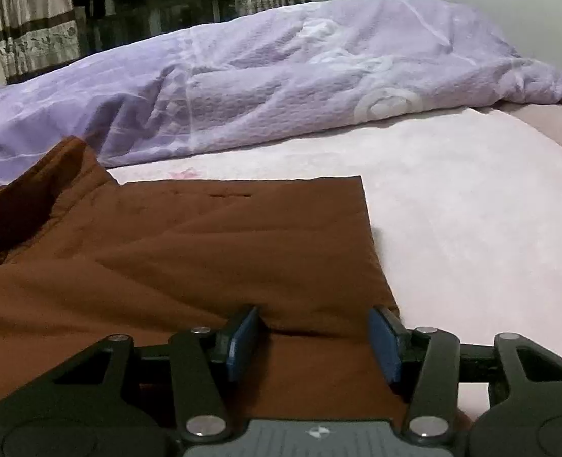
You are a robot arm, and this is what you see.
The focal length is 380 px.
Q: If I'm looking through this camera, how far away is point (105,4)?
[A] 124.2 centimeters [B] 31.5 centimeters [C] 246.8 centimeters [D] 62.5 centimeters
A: [C]
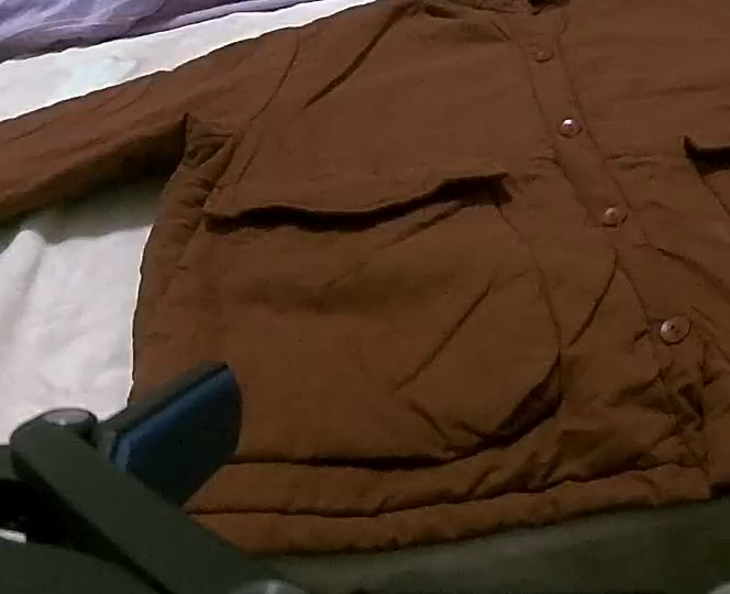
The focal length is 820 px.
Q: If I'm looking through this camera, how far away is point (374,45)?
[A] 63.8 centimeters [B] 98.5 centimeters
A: [A]
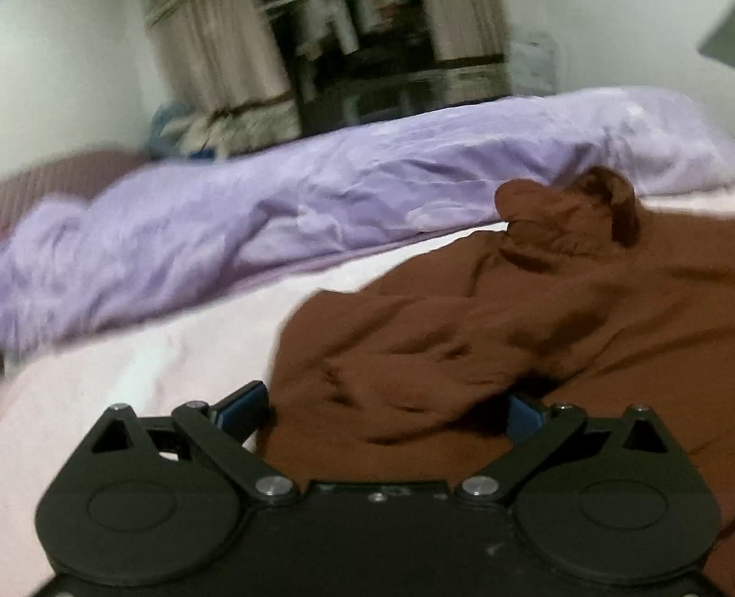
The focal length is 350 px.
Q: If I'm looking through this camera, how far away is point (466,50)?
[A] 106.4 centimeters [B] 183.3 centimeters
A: [B]
